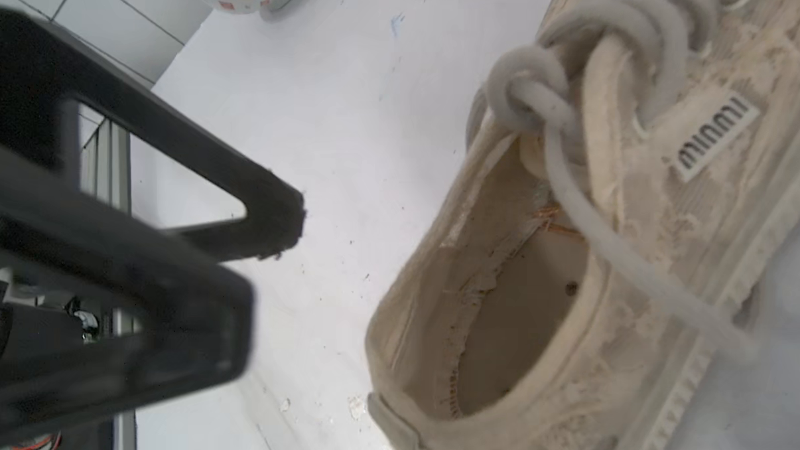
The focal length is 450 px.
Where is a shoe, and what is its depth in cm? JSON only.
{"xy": [680, 113], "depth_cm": 10.6}
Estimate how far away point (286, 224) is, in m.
0.127
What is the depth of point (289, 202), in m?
0.125
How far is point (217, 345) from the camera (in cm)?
6.9
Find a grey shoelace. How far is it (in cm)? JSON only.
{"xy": [653, 0], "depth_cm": 10.4}
